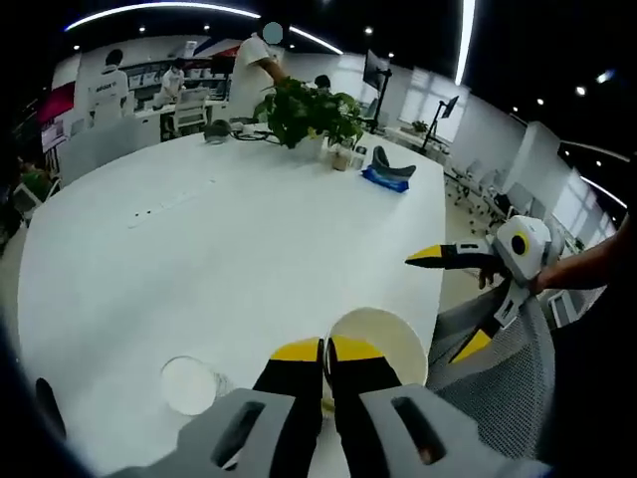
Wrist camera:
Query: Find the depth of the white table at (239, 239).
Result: 36.1 centimeters
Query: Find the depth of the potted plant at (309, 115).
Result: 58.1 centimeters
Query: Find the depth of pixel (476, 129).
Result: 367.8 centimeters
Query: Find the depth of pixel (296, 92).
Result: 57.0 centimeters
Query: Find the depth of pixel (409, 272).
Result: 39.4 centimeters
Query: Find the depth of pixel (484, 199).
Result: 257.7 centimeters
